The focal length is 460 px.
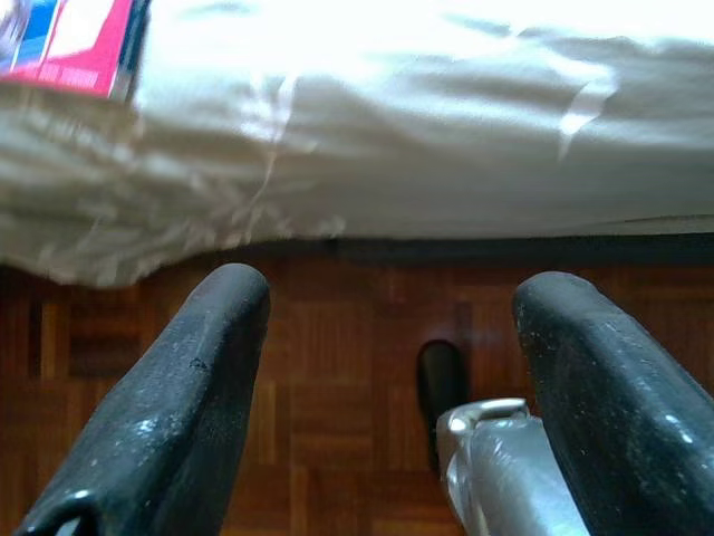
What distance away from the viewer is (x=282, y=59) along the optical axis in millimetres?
262

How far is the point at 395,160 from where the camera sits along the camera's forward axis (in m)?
0.283

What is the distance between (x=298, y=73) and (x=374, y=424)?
0.548m

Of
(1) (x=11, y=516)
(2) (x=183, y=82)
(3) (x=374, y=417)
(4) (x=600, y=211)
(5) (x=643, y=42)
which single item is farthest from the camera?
(1) (x=11, y=516)

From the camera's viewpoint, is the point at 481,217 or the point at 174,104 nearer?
the point at 174,104

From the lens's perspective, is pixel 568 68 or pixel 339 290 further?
pixel 339 290

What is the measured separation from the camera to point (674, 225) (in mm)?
357

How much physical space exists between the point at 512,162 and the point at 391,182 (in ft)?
0.258

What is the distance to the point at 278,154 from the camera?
0.285 metres

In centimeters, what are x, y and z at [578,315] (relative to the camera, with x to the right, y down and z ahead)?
(3.8, 0.8, 7.7)

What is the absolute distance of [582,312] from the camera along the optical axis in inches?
3.04

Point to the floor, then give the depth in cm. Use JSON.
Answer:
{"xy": [336, 391], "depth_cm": 68.8}

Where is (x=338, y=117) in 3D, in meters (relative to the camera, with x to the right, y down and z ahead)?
(-0.014, -0.091, 0.267)

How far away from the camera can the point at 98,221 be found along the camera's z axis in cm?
36.0

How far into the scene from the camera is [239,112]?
0.271m

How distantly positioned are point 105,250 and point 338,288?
1.176 ft

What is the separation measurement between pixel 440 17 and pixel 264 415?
2.012 feet

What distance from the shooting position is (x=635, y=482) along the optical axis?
0.197 ft
